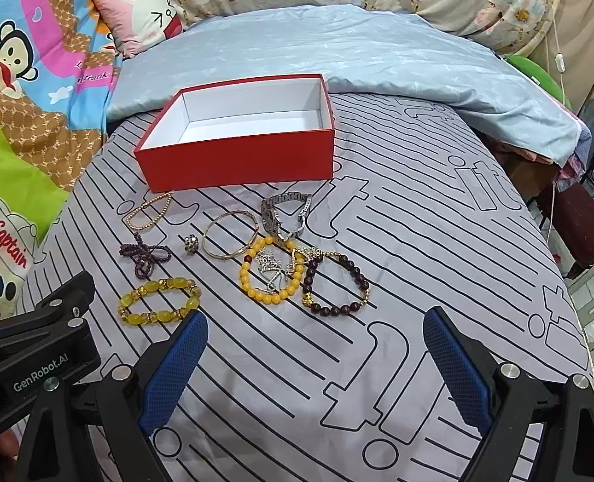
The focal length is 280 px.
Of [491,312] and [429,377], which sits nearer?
[429,377]

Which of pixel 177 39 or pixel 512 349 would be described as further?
pixel 177 39

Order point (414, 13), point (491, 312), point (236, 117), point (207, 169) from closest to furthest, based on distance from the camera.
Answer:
point (491, 312) < point (207, 169) < point (236, 117) < point (414, 13)

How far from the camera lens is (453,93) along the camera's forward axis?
0.444 metres

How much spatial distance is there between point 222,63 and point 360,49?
33.0 cm

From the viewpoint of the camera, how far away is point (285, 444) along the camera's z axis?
0.539 feet

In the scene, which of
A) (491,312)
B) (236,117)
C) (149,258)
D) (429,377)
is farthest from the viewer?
(236,117)

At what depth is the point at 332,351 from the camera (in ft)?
0.687

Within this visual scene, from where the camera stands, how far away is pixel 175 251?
276 millimetres

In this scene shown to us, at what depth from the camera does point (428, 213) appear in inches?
11.19

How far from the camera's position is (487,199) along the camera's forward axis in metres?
0.291

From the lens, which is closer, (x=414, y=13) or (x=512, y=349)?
(x=512, y=349)

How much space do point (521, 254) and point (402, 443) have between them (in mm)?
233

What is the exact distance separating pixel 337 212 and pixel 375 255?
6.3 centimetres

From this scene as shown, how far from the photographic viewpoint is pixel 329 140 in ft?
0.919

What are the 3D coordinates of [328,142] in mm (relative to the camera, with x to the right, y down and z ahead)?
(32, -102, 283)

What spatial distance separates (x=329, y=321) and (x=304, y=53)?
58.6cm

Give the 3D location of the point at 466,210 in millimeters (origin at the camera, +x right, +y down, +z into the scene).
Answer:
(193, -35, 284)

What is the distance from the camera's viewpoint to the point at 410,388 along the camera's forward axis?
0.600 ft

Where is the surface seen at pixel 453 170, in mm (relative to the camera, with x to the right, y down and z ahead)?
(203, -92, 324)

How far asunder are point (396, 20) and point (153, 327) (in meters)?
1.245

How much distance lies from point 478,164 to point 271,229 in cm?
29.8

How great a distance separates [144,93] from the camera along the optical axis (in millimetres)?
465
